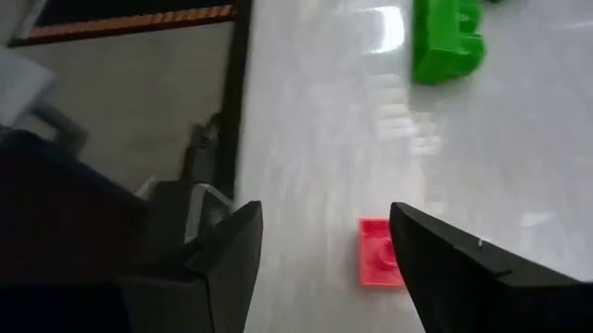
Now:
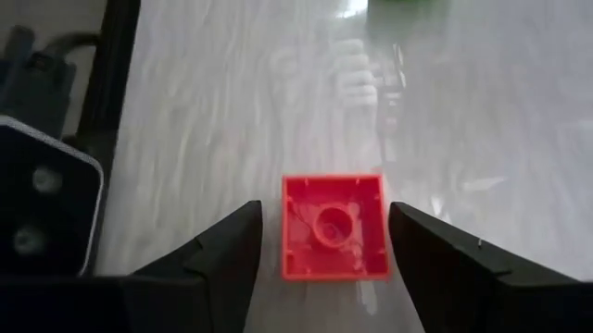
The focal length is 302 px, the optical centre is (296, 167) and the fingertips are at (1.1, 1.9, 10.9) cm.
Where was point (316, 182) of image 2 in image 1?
[382, 223]
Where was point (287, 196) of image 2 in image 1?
[364, 232]
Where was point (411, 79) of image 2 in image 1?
[447, 141]
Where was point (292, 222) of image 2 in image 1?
[366, 249]
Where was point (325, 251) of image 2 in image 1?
[387, 268]
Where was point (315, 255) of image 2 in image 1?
[381, 271]
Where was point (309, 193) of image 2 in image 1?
[377, 230]
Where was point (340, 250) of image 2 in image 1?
[397, 266]
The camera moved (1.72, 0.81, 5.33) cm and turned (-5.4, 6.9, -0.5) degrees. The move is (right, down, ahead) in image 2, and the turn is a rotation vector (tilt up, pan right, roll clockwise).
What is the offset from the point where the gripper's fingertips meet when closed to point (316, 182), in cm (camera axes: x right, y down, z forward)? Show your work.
Same point in image 1: (382, 223)
Lens distortion: small
Without the rotation = (382, 223) rotated by (5.4, -6.9, 0.5) degrees = (343, 193)
Disparity in x = 343 - 316 = 27 px
Pixels from centre = 343 - 296 = 47 px
Depth = (focal length * move right - pixels from centre * move ahead) / disparity = (302 * 1.72 - 47 * 5.33) / 27 = (519.44 - 250.51) / 27 = 268.93 / 27 = 10.0 cm
Right of the camera = (x - centre x) * depth / focal length = (316 - 296) * 10.0 / 302 = 0.7 cm
Down from the camera = (y - centre y) * depth / focal length = (182 - 167) * 10.0 / 302 = 0.5 cm
Offset = (right, down, depth) - fingertips = (0.7, 0.5, 10.0) - (1.1, 1.9, 10.9) = (-0.4, -1.4, -0.9) cm
Is that point where the fingertips would close? maybe
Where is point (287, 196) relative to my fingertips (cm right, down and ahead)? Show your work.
Same point in image 1: (364, 232)
Lens distortion: small
Without the rotation = (364, 232) rotated by (5.4, -6.9, 0.5) degrees = (325, 202)
Disparity in x = 325 - 287 = 38 px
Pixels from centre = 325 - 296 = 29 px
Depth = (focal length * move right - pixels from centre * move ahead) / disparity = (302 * 1.72 - 29 * 5.33) / 38 = (519.44 - 154.57) / 38 = 364.87 / 38 = 9.6 cm
Right of the camera = (x - centre x) * depth / focal length = (287 - 296) * 9.6 / 302 = -0.3 cm
Down from the camera = (y - centre y) * depth / focal length = (196 - 167) * 9.6 / 302 = 0.9 cm
Offset = (right, down, depth) - fingertips = (-0.3, 0.9, 9.6) - (1.1, 1.9, 10.9) = (-1.4, -1.0, -1.3) cm
Is that point where the fingertips would close? maybe
